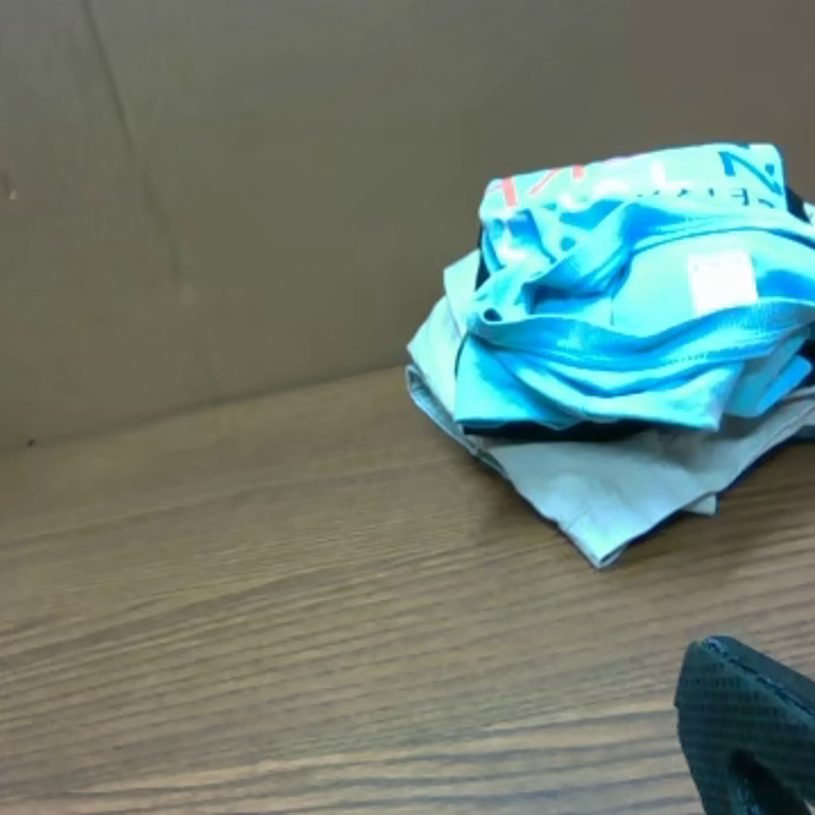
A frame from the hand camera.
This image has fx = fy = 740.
Depth to the blue fabric at pixel (603, 338), please. Tell me briefly.
About 34.0 cm.

What's the spacing between the jaw tips and the white tag at pixel (718, 272)? Tell me briefly.
Estimated at 30.5 cm.

Should the TCP slide left or right to align with the blue fabric at pixel (603, 338)? Answer in a sentence.
It's right for the blue fabric at pixel (603, 338).

